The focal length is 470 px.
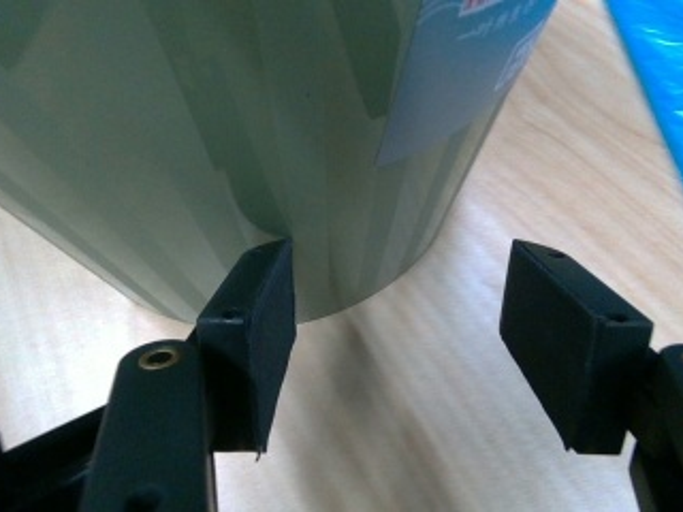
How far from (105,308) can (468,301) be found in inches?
5.09

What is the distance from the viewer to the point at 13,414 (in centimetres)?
14.9

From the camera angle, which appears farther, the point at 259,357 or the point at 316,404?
the point at 316,404

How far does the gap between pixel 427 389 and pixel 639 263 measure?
95mm

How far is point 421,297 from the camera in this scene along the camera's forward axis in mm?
166

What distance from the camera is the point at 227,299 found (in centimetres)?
7.3

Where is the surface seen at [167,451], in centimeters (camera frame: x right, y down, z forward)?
(-1.8, 2.1, 4.9)

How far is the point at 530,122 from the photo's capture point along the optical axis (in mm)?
207

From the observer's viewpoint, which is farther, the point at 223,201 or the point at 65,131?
the point at 223,201

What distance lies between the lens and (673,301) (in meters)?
0.162

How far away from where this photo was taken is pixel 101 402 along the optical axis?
0.493 feet

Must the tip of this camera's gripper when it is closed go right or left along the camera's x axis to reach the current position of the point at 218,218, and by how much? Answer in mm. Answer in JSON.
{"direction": "left", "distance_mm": 35}

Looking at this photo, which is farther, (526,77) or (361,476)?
(526,77)

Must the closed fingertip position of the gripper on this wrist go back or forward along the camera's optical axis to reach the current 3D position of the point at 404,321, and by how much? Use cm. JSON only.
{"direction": "forward", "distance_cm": 4.9}

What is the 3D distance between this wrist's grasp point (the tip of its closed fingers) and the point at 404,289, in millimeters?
57

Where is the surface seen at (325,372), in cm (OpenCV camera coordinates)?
(-0.5, 3.8, 15.3)

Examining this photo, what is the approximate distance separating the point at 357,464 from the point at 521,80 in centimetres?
18.7

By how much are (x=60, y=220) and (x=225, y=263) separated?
3.7cm

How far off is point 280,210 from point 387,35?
3.9cm

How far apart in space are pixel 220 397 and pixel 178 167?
43 mm

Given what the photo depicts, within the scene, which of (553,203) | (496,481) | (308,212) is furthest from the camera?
(553,203)

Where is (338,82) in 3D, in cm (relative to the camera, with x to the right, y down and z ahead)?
(0.0, -2.9, 7.7)

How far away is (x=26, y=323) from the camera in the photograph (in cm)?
16.5

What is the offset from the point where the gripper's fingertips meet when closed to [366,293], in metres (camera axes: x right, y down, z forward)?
(-0.003, 0.007, 0.049)

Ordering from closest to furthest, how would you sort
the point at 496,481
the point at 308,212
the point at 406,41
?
the point at 406,41 < the point at 308,212 < the point at 496,481

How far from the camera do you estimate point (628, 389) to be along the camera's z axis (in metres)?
0.071

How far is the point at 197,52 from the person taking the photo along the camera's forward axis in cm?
6.6
